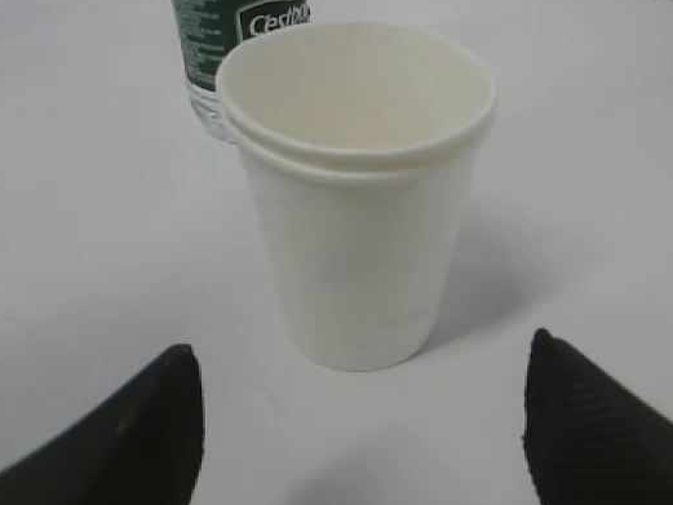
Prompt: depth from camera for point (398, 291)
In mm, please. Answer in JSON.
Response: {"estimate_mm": 179}

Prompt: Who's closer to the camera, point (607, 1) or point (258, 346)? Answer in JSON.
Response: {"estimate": "point (258, 346)"}

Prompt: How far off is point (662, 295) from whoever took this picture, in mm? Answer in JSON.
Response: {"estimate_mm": 227}

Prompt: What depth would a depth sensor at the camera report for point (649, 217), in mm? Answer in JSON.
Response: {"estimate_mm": 264}

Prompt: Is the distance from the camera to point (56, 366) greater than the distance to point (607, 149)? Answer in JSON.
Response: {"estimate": false}

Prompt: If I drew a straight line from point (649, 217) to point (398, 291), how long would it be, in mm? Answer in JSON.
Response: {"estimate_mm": 145}

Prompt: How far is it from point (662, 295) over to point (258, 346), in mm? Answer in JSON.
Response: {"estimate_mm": 146}

